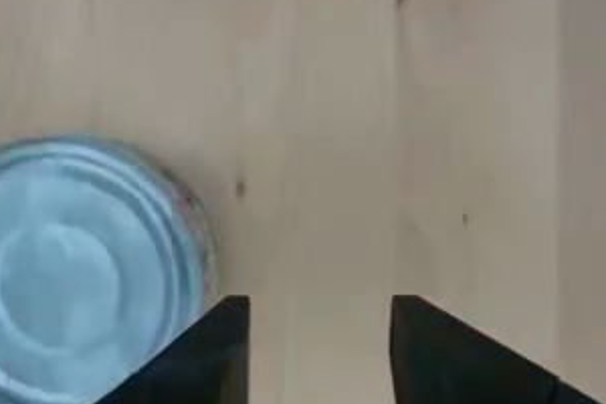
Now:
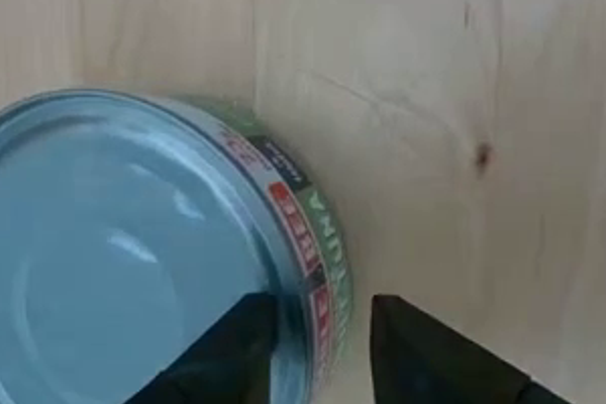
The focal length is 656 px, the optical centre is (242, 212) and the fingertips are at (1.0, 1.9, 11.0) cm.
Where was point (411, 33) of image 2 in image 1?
[197, 117]
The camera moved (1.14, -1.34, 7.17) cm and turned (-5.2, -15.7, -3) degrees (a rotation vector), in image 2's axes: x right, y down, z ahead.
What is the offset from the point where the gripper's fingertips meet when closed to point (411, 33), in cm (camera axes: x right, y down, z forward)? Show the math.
Same point in image 1: (197, 117)
Lens distortion: small
Corrected for the turn = (197, 117) rotated by (5.2, 15.7, 3) degrees = (387, 55)
Shift in x = 387 - 411 = -24 px
Pixels from centre = 387 - 242 = 145 px
Depth = (focal length * move right - pixels from centre * move ahead) / shift = (656 * 1.14 - 145 * 7.17) / (-24) = (747.84 - 1039.65) / (-24) = -291.81 / (-24) = 12.2 cm
Right of the camera = (x - centre x) * depth / focal length = (411 - 242) * 12.2 / 656 = 3.1 cm
Down from the camera = (y - centre y) * depth / focal length = (33 - 212) * 12.2 / 656 = -3.3 cm
Offset = (right, down, depth) - fingertips = (3.1, -3.3, 12.2) - (1.0, 1.9, 11.0) = (2.1, -5.2, 1.2) cm
Between the fingers? no
